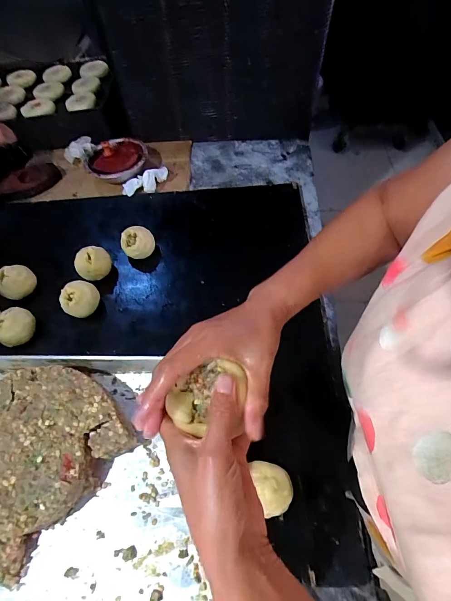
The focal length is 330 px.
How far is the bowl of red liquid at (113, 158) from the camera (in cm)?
95.0
